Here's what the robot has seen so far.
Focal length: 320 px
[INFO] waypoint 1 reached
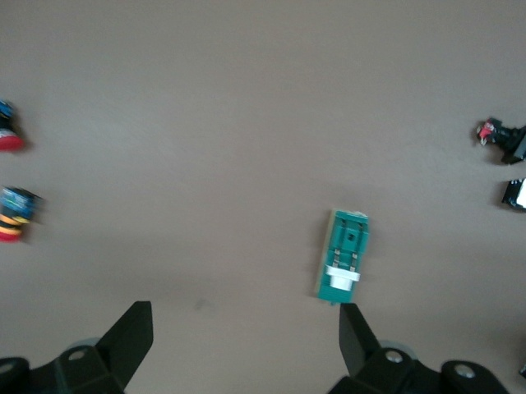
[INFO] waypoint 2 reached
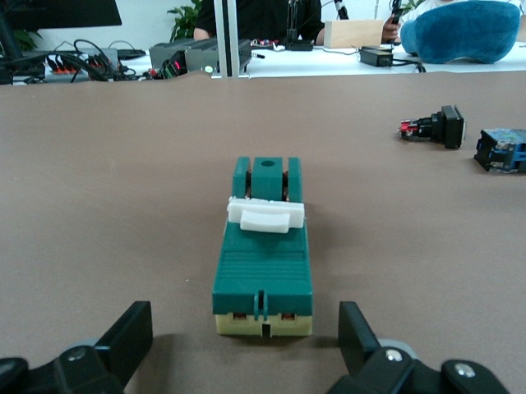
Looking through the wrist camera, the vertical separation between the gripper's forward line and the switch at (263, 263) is 3.5 centimetres up.
